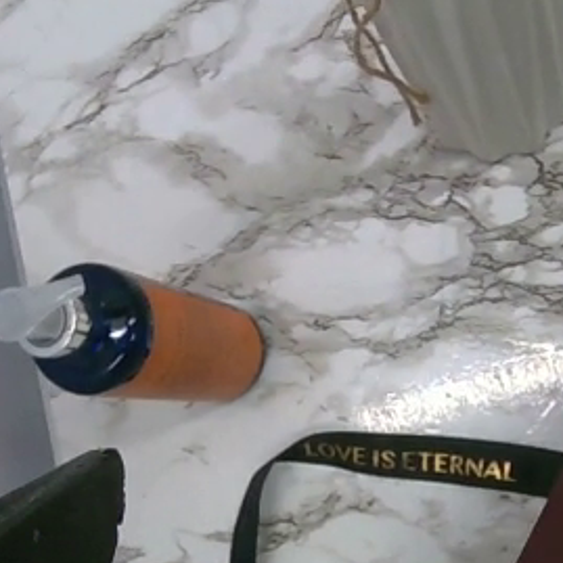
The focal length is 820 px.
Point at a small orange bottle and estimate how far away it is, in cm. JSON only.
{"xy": [109, 333], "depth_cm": 32.5}
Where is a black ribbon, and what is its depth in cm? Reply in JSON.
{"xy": [518, 469], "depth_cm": 42.0}
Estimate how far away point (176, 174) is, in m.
0.483
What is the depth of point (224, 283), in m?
0.470
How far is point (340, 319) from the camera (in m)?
0.452
